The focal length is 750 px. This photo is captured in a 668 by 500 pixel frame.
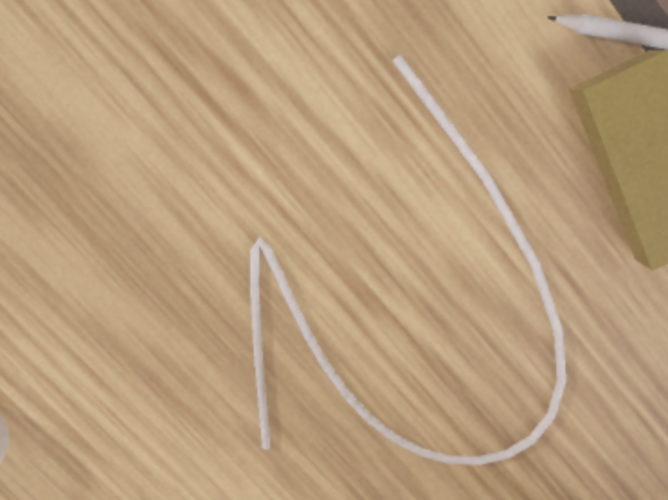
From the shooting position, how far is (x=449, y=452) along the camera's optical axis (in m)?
0.424

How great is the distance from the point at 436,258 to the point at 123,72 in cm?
18.6

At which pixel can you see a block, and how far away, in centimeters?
(652, 159), 36.4 centimeters

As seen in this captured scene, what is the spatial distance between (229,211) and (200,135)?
0.041 metres

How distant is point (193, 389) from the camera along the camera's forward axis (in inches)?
16.26

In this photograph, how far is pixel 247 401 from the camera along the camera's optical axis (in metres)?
0.415

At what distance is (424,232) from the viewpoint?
0.393 meters

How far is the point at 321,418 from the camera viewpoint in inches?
16.46

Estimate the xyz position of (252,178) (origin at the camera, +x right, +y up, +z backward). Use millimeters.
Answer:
(-42, 37, -385)

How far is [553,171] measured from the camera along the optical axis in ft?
1.268

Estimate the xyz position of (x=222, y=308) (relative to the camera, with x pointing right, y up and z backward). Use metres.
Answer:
(-0.061, -0.032, -0.402)

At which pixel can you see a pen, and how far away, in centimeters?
[658, 38], 36.3 centimeters

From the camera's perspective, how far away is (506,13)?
1.207 feet

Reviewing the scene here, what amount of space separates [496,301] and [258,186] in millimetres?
140

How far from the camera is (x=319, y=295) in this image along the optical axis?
1.315 ft
